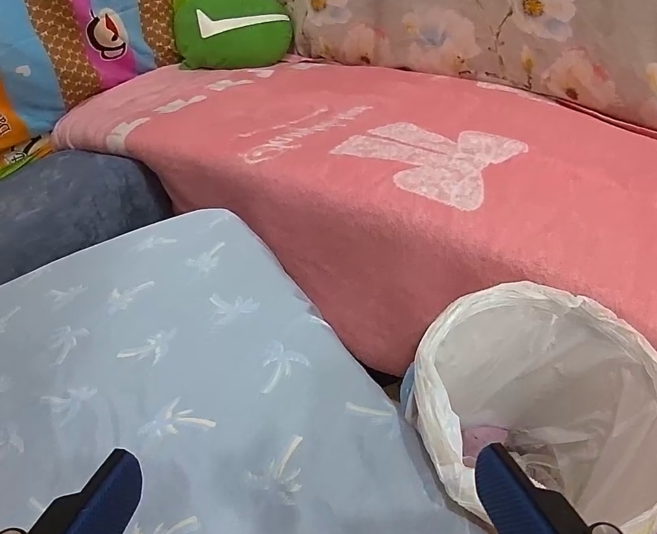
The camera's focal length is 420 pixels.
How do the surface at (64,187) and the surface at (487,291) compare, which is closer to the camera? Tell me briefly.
The surface at (487,291), it seems.
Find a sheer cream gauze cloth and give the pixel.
I can't tell, because I don't see any sheer cream gauze cloth.
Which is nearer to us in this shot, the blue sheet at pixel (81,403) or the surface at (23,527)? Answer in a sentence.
The surface at (23,527) is closer to the camera.
